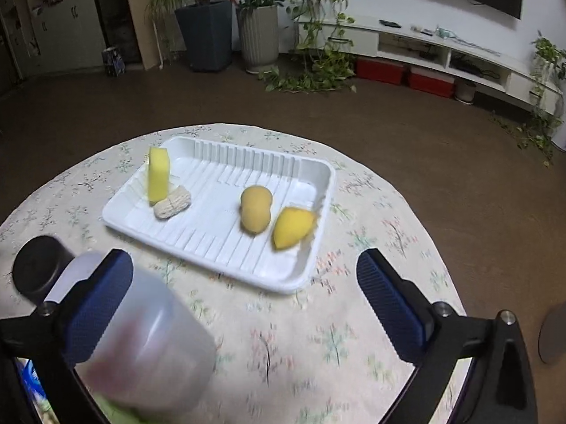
1. How much distance separates the camera from the yellow lemon-shaped toy?
0.286 metres
2. Locate the white peanut-shaped toy with one point.
(172, 206)
3. Where in the image can you see the frosted plastic jar?
(150, 345)
